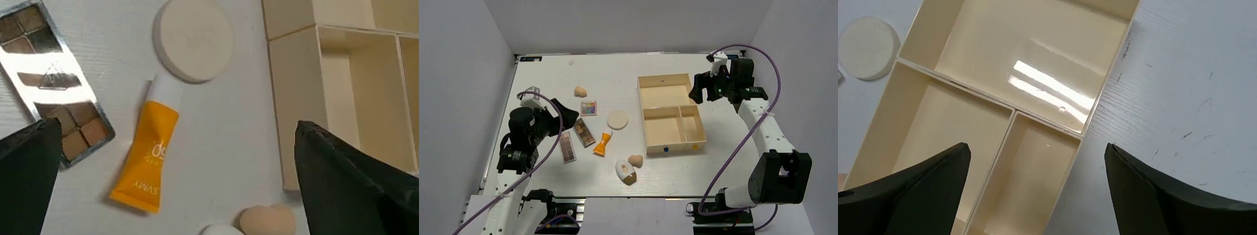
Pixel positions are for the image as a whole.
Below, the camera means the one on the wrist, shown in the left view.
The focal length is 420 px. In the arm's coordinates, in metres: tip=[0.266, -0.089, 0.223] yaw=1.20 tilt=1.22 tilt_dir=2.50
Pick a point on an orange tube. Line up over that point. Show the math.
Orange tube: pixel (147, 161)
Going straight down, the gripper lands at: (22, 160)
Error right in the picture: about 0.092 m
Error up in the picture: about 0.001 m
Picture right, in the arm's axes = (cos(yaw), sin(yaw)) = (cos(1.20), sin(1.20)) = (0.362, 0.932)
Picture up, in the arm's axes = (-sin(yaw), cos(yaw)) = (-0.932, 0.362)
Move = error right * picture right + error up * picture up = 0.092 * (0.362, 0.932) + 0.001 * (-0.932, 0.362) = (0.032, 0.086) m
New position = tip + move = (0.266, -0.089) + (0.032, 0.086) = (0.298, -0.003) m
Length of the move = sqrt(0.032^2 + 0.086^2) = 0.092 m
Lined up already (within 0.02 m)? 0.092 >= 0.02, so no
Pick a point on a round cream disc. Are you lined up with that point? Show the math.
Round cream disc: pixel (193, 39)
Going straight down, the gripper lands at: (22, 160)
Error right in the picture: about 0.144 m
Error up in the picture: about 0.120 m
Picture right, in the arm's axes = (cos(yaw), sin(yaw)) = (cos(1.20), sin(1.20)) = (0.362, 0.932)
Picture up, in the arm's axes = (-sin(yaw), cos(yaw)) = (-0.932, 0.362)
Move = error right * picture right + error up * picture up = 0.144 * (0.362, 0.932) + 0.120 * (-0.932, 0.362) = (-0.060, 0.178) m
New position = tip + move = (0.266, -0.089) + (-0.060, 0.178) = (0.206, 0.089) m
Length of the move = sqrt((-0.060)^2 + 0.178^2) = 0.188 m
Lined up (within 0.02 m)? 0.188 >= 0.02, so no
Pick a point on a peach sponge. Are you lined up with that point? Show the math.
Peach sponge: pixel (268, 223)
Going straight down, the gripper lands at: (22, 160)
Error right in the picture: about 0.226 m
Error up in the picture: about -0.053 m
Picture right, in the arm's axes = (cos(yaw), sin(yaw)) = (cos(1.20), sin(1.20)) = (0.362, 0.932)
Picture up, in the arm's axes = (-sin(yaw), cos(yaw)) = (-0.932, 0.362)
Move = error right * picture right + error up * picture up = 0.226 * (0.362, 0.932) + (-0.053) * (-0.932, 0.362) = (0.131, 0.191) m
New position = tip + move = (0.266, -0.089) + (0.131, 0.191) = (0.397, 0.102) m
Length of the move = sqrt(0.131^2 + 0.191^2) = 0.232 m
Lined up (within 0.02 m)? 0.232 >= 0.02, so no
